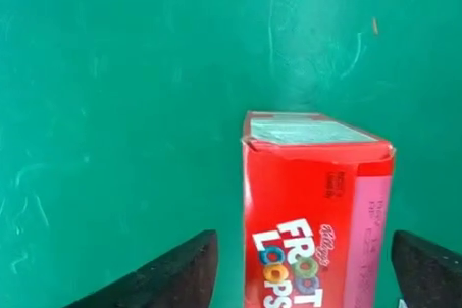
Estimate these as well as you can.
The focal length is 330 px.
[INFO] fingertips to the box at x=317, y=163 (centimeters): 3.4
